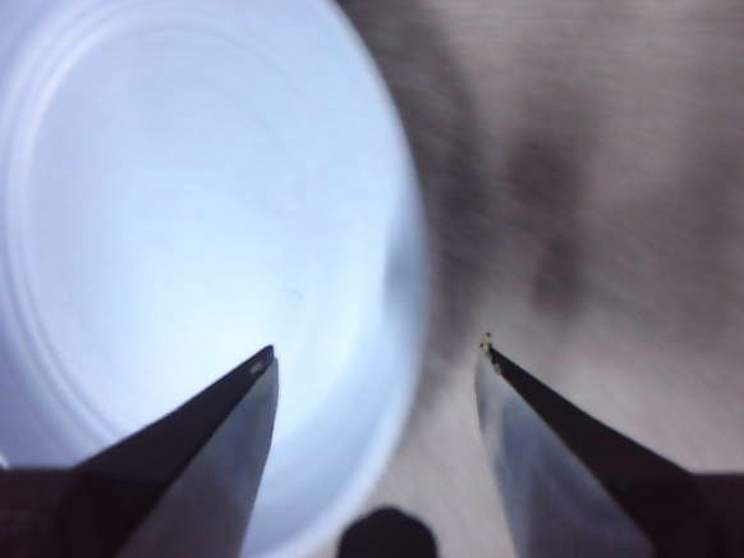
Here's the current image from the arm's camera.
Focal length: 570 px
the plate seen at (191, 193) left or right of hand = Left
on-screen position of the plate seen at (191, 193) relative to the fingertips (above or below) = Above
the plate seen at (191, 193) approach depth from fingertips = 8.2 centimeters
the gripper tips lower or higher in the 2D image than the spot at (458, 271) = Lower
